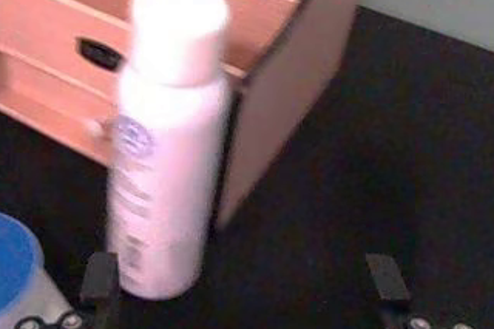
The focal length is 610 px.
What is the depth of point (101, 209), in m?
0.322
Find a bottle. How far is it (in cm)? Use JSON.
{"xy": [164, 166], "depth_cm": 23.1}
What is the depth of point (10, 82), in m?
0.377
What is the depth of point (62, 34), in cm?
32.3
